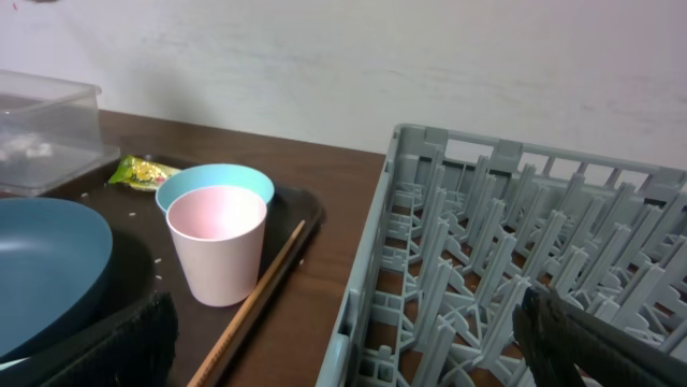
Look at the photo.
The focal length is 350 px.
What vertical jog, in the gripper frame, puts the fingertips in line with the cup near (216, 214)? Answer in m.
0.073 m down
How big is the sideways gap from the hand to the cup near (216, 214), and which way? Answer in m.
0.109 m left
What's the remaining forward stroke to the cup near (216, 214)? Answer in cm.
19.5 cm
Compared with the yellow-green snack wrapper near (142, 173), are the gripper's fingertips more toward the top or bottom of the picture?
Bottom
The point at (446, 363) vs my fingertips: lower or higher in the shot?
Lower
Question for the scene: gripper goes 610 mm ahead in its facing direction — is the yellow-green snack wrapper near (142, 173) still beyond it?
Nope
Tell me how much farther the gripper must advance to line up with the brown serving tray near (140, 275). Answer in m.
0.182 m
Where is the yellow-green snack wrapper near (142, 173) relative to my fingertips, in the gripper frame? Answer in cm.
25.9 cm left; 9.3 cm down; 34.4 cm forward
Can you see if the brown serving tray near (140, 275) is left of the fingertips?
Yep
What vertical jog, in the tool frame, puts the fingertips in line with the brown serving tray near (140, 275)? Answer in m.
0.129 m down
